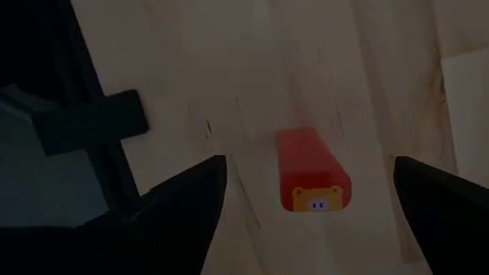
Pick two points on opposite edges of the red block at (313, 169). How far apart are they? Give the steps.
Physical size: about 2.3 cm
Edge pixels: (279, 172), (342, 167)
Size in the image = sqrt((342 - 279)^2 + (172 - 167)^2) = 63 px
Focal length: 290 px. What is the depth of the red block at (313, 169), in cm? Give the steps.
Distance from the camera = focal length * physical size / size in the image = 290 * 2.3 / 63 = 10.6 cm
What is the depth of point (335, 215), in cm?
18.7
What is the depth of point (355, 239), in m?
0.191
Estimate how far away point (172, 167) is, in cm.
17.7
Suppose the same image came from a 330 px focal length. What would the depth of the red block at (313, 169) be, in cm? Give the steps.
Distance from the camera = focal length * physical size / size in the image = 330 * 2.3 / 63 = 12.0 cm
